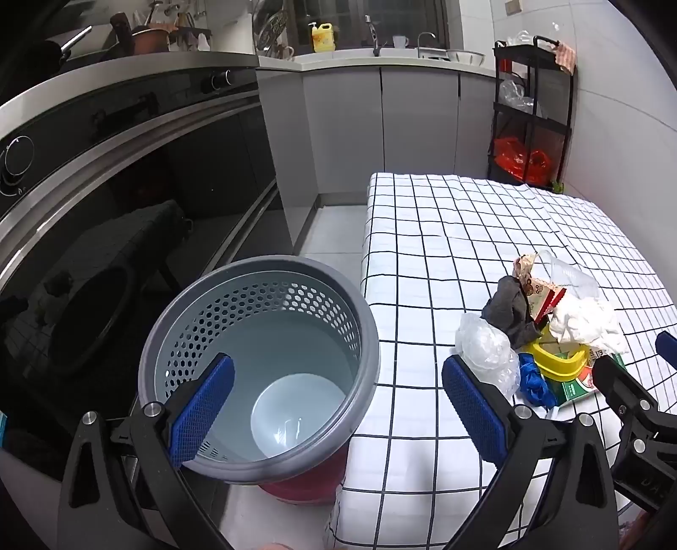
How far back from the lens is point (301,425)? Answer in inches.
Roughly 14.8 inches
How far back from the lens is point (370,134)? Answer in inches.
Roughly 41.9 inches
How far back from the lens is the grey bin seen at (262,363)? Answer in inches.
Roughly 16.7 inches
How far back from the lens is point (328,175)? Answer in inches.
Roughly 49.0 inches
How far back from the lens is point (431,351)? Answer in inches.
Roughly 9.2 inches
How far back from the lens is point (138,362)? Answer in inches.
Roughly 11.2 inches
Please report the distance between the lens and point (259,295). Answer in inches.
Roughly 14.1 inches
